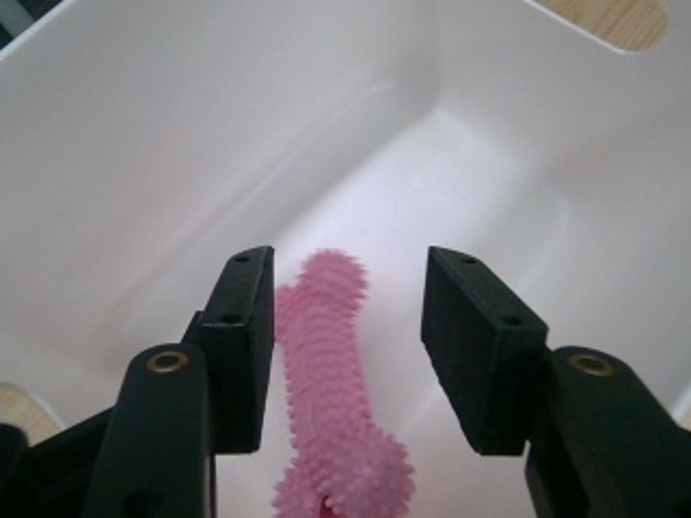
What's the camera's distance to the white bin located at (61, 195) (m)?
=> 0.171 meters
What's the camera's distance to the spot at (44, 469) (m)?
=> 0.058 meters
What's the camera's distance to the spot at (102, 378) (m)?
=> 0.209 meters
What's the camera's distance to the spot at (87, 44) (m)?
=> 0.147 meters
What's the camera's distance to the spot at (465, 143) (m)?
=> 0.281 meters
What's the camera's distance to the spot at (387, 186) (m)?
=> 0.272 meters
